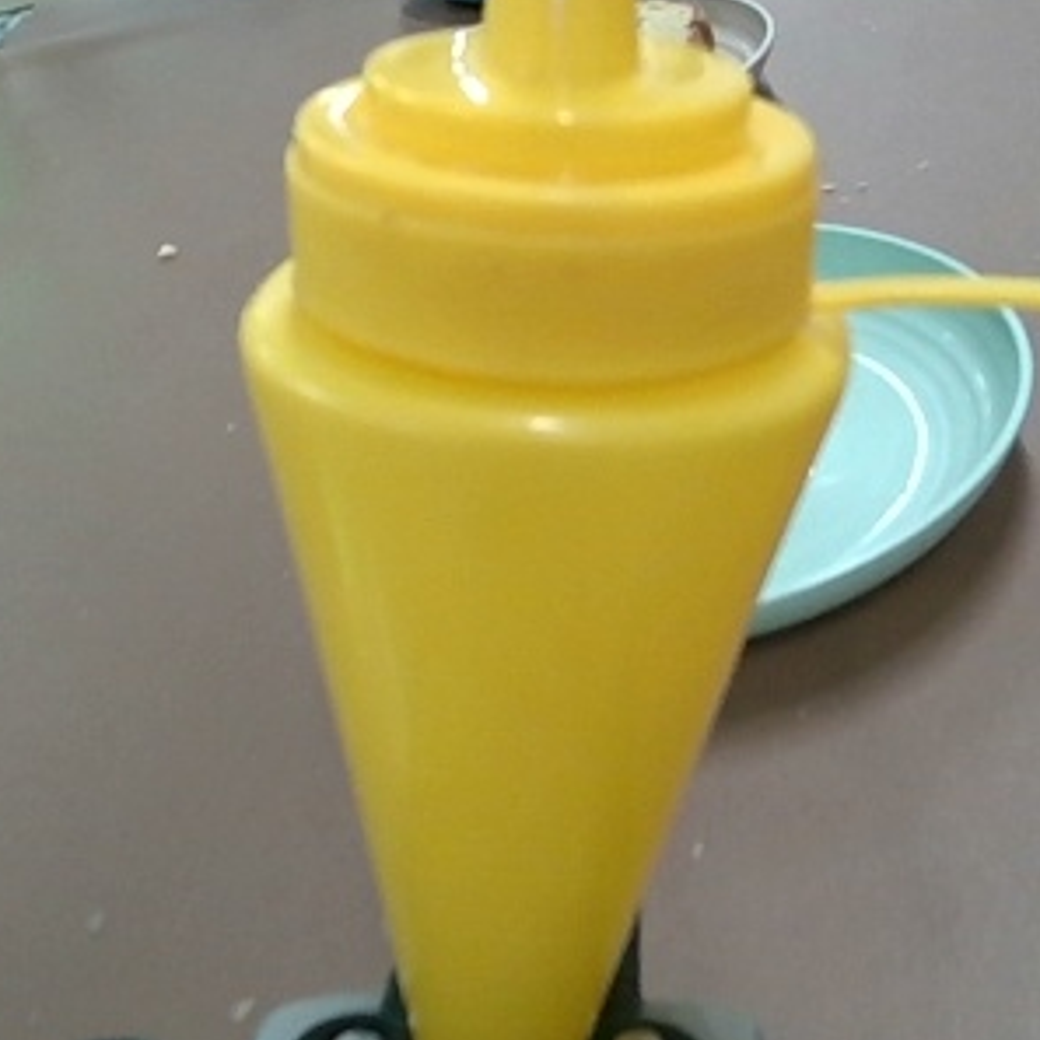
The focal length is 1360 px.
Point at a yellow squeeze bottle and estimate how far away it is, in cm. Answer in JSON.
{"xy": [544, 372], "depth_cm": 7.8}
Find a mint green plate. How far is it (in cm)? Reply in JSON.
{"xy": [936, 400], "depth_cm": 38.0}
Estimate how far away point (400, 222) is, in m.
0.08
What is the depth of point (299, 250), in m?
0.08
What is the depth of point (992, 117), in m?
0.56
